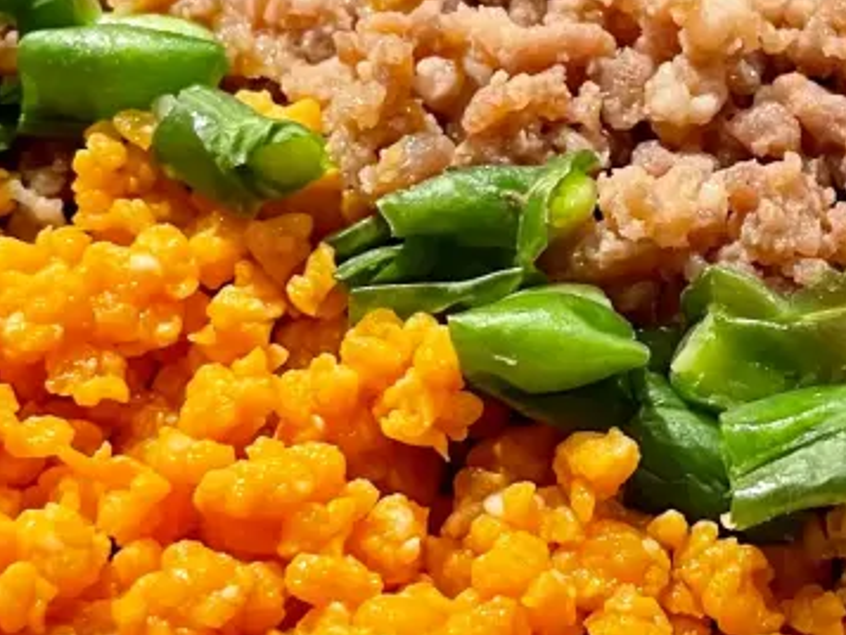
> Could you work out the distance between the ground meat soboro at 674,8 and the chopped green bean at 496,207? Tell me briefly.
Straight line: 2.4 centimeters.
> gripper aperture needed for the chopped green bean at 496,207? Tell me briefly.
Somewhere near 0.8 centimeters.
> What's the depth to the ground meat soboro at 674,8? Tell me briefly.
I'd say 27.7 centimeters.
